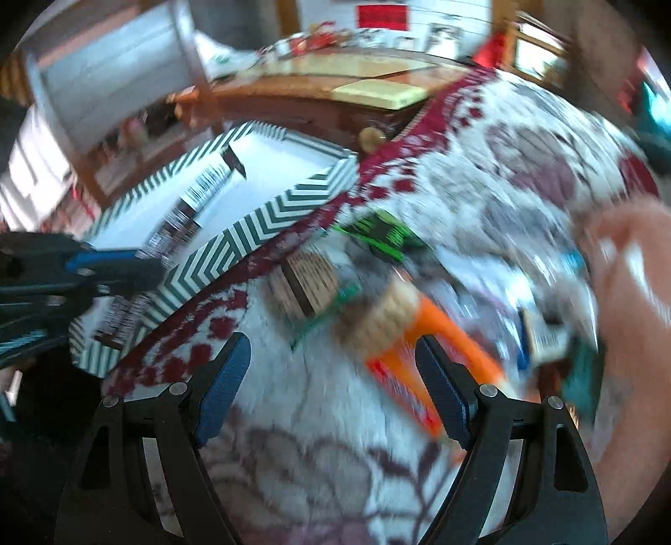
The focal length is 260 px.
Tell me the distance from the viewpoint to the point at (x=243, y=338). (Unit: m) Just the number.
0.106
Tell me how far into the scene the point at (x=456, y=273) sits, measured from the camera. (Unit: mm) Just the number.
148
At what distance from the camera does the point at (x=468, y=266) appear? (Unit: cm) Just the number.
14.3
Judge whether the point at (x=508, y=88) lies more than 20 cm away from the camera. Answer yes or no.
yes
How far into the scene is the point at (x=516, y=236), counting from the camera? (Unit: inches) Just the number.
8.8
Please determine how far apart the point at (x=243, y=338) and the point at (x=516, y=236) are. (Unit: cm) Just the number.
27.4
